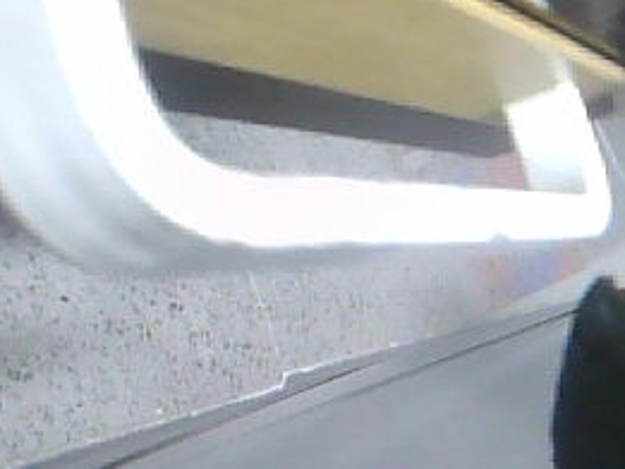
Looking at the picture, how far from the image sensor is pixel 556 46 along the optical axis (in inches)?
7.62

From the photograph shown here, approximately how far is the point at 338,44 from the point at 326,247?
4.2 cm

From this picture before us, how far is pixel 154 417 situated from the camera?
32.5 cm

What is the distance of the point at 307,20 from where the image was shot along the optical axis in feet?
0.439

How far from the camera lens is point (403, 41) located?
0.512 feet

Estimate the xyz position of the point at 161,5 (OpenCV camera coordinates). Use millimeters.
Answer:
(-15, -23, 116)

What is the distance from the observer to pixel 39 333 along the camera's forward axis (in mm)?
297

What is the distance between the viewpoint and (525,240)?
0.169 m

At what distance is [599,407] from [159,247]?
0.145 feet

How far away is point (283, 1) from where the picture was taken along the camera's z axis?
0.125 meters

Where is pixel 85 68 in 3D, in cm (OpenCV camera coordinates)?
(-1.7, -1.3, 8.7)

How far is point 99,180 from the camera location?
0.288ft

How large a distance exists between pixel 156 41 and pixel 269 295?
283mm

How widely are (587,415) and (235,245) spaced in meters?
0.039

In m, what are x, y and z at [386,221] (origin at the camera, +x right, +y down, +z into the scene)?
(0.008, -0.001, 0.124)

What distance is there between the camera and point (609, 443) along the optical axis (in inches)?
4.28
